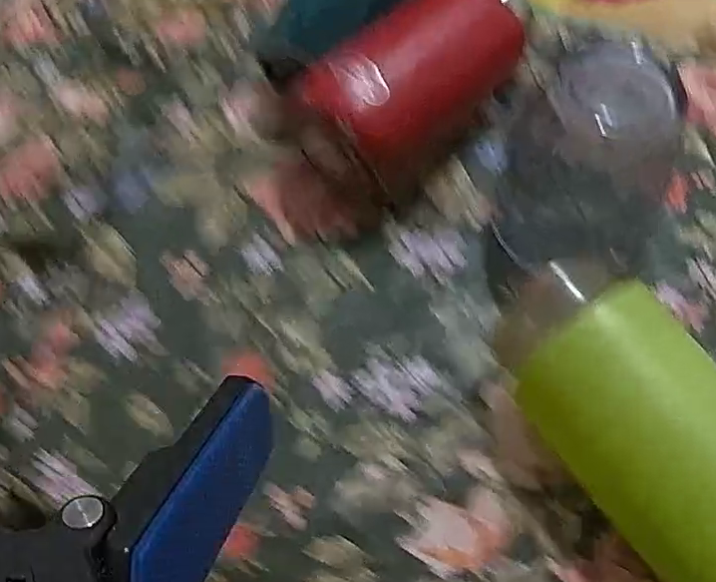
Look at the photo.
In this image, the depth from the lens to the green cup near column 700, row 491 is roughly 148 mm.
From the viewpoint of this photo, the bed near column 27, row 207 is 346 mm away.
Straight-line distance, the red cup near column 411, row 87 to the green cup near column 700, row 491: 186 mm.
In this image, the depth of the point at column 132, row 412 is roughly 239 mm.
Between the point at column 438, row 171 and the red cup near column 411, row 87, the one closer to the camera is the red cup near column 411, row 87.
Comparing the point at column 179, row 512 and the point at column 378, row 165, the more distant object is the point at column 378, row 165.
